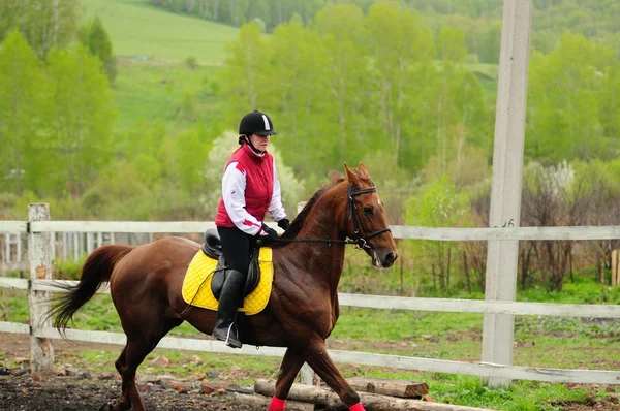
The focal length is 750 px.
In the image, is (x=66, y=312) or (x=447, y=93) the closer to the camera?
(x=66, y=312)

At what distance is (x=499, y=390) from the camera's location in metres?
7.52

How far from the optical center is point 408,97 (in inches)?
2271

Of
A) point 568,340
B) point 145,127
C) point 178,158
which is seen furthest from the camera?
point 145,127

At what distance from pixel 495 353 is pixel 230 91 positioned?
4929 cm

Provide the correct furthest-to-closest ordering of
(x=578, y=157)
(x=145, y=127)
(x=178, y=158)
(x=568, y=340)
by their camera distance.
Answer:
1. (x=145, y=127)
2. (x=178, y=158)
3. (x=578, y=157)
4. (x=568, y=340)

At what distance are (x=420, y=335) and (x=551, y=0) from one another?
61.4 metres

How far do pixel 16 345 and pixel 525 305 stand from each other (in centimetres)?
824

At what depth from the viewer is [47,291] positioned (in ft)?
30.0

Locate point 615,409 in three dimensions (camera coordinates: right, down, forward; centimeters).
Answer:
(274, 183, 675)

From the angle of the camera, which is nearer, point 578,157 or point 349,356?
point 349,356

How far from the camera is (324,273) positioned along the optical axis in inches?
235

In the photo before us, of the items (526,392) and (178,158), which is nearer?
(526,392)

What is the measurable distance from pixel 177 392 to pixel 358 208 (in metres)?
3.42

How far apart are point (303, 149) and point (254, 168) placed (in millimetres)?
50133

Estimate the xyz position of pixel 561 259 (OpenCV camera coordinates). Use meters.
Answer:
(5.39, 1.16, 16.08)

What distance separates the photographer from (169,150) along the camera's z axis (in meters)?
59.1

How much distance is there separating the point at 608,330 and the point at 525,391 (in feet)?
15.8

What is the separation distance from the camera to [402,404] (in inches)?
247

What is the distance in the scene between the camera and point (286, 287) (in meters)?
5.97

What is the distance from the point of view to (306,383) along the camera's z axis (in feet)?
24.7

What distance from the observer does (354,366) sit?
941 centimetres

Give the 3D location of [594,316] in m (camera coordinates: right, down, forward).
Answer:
(2.40, 0.94, 6.34)
